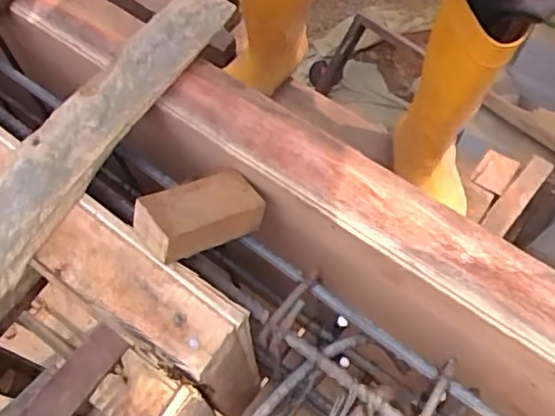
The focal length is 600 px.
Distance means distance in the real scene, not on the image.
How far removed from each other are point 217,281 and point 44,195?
16.0cm

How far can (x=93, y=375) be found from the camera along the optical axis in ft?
1.44

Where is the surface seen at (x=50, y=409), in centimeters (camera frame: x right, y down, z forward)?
(-16.2, 14.3, 42.8)

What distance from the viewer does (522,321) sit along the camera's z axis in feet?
1.52

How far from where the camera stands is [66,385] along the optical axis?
432 mm

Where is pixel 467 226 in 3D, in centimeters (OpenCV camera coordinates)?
(15.2, 1.4, 49.5)

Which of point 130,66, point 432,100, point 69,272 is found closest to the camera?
point 69,272

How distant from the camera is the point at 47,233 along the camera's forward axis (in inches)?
19.15

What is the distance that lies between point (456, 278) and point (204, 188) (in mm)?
214

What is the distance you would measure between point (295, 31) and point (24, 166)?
1.743 ft

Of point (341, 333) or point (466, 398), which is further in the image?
point (341, 333)

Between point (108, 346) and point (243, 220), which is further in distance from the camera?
point (243, 220)

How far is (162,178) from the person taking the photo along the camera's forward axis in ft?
1.82

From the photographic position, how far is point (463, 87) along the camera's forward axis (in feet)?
2.36

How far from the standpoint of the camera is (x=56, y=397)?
0.43 m

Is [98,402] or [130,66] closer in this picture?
[98,402]

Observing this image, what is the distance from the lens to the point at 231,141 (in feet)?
1.73

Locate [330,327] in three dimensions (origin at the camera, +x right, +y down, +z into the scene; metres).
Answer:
(0.058, 0.131, 0.675)

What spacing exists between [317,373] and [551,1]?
0.44 meters

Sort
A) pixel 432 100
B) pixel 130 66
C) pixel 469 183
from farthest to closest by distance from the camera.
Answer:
pixel 469 183, pixel 432 100, pixel 130 66

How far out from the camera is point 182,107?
1.763ft

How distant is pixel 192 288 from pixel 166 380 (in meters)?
0.07

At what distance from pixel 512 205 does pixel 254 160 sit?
0.57m
